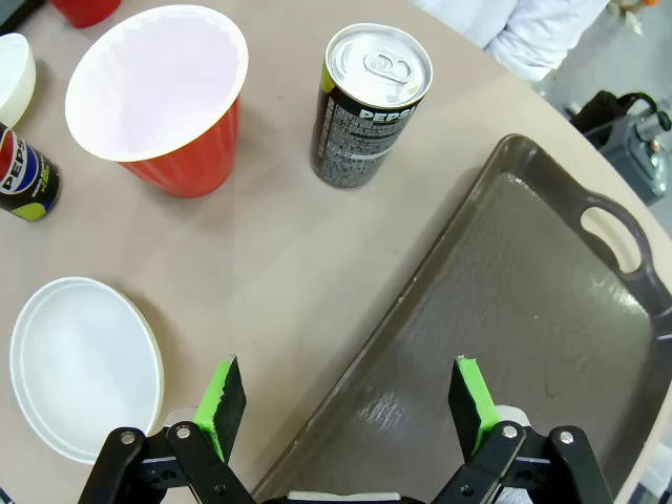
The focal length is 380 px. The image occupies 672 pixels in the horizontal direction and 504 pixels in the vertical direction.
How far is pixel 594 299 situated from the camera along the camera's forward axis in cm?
27.8

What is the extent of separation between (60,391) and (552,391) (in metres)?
0.371

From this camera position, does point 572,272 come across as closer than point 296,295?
No

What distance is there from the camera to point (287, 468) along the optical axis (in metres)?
0.216

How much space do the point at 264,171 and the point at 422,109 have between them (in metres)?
0.136

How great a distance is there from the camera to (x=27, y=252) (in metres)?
0.226

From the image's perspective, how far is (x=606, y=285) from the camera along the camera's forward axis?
283 mm

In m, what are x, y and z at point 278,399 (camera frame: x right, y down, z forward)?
(-0.041, 0.091, 0.237)

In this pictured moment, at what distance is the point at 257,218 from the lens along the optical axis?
255mm

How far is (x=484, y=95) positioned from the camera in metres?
0.299

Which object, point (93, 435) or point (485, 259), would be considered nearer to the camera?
point (93, 435)

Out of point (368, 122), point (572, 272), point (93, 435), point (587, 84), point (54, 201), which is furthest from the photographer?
point (587, 84)

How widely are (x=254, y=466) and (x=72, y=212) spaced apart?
0.227 metres

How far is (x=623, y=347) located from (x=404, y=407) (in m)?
0.219

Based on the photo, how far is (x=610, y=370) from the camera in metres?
0.270

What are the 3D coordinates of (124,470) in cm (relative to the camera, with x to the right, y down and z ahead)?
(-5.3, 5.1, 7.3)

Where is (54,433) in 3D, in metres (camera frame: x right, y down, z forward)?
(-0.182, 0.110, 0.175)

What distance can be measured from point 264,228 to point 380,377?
0.417 ft

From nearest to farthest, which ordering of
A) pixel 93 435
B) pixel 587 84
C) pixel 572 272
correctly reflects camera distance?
1. pixel 93 435
2. pixel 572 272
3. pixel 587 84

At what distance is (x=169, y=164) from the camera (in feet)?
0.536

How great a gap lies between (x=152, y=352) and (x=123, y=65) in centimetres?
16.0

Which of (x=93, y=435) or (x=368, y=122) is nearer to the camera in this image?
(x=368, y=122)

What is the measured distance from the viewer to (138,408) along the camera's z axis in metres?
0.221
